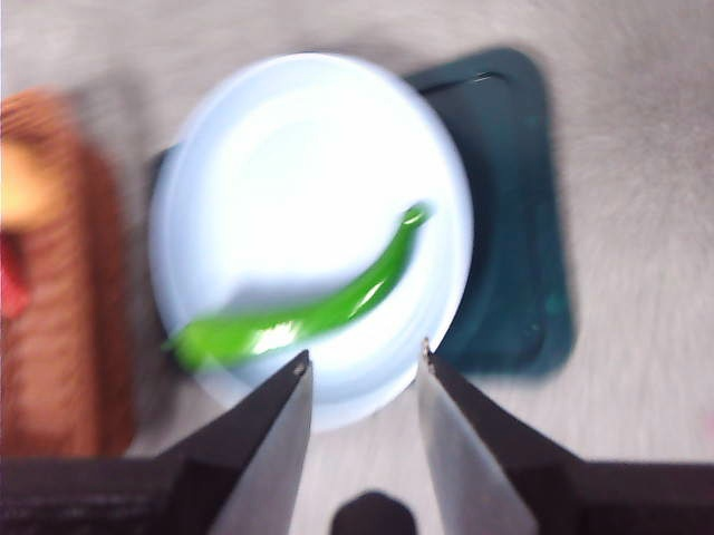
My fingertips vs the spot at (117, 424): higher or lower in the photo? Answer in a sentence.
The fingertips are higher in the photo.
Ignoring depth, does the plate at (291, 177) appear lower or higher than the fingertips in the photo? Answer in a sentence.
The plate at (291, 177) is higher in the photo.
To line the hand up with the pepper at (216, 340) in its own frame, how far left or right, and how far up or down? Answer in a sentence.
To center the pepper at (216, 340) on the tool axis, the gripper moves 83 millimeters to the left and 68 millimeters down.
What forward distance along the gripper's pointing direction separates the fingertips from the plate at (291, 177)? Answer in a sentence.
Along the gripper's pointing direction, the plate at (291, 177) lies ahead of the fingertips by 183 millimeters.
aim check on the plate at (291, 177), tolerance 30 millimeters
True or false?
false
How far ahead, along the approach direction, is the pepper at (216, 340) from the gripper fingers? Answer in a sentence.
Along the gripper's pointing direction, the pepper at (216, 340) lies ahead of the fingertips by 132 millimeters.
